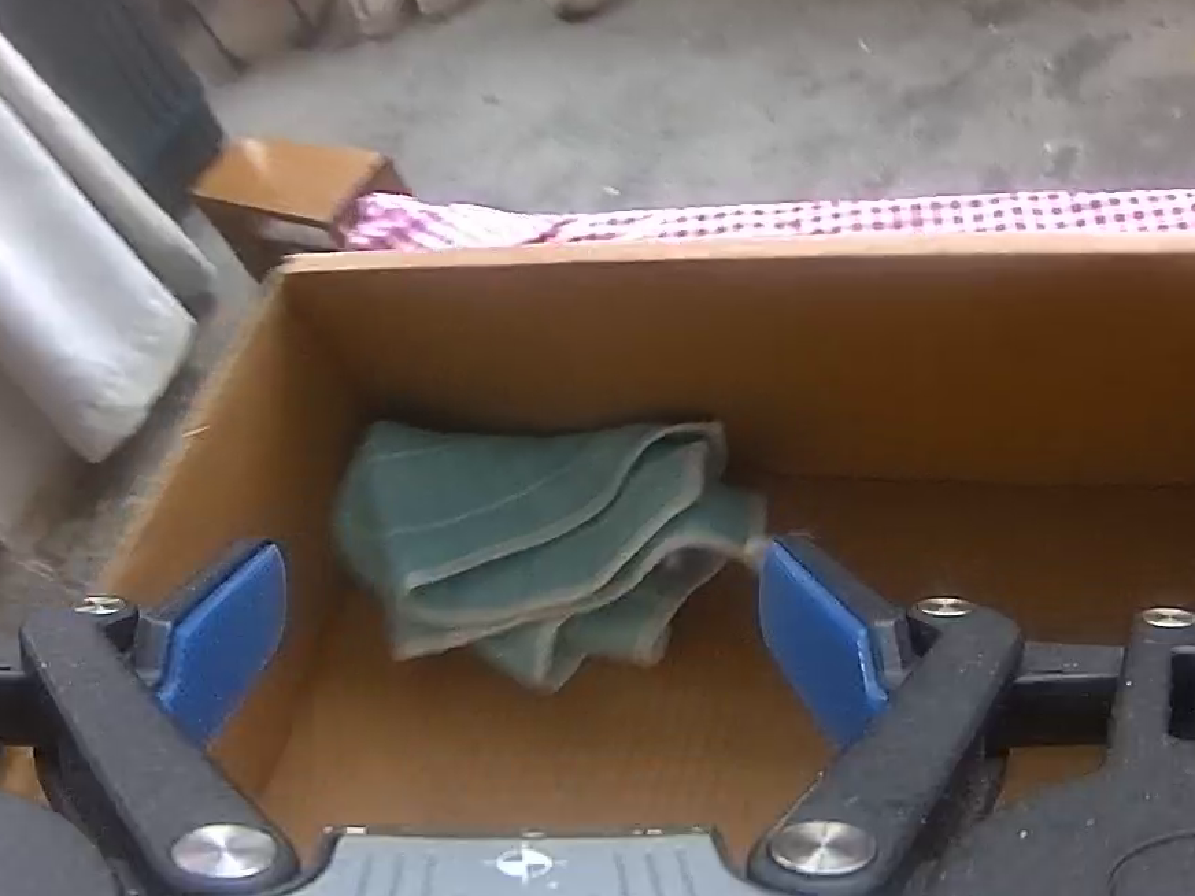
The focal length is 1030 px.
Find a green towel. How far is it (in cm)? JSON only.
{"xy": [544, 554], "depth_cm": 35.7}
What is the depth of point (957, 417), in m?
0.31
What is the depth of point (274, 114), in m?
1.75
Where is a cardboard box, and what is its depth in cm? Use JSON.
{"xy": [1062, 430], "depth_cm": 29.7}
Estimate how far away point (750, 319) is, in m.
0.31
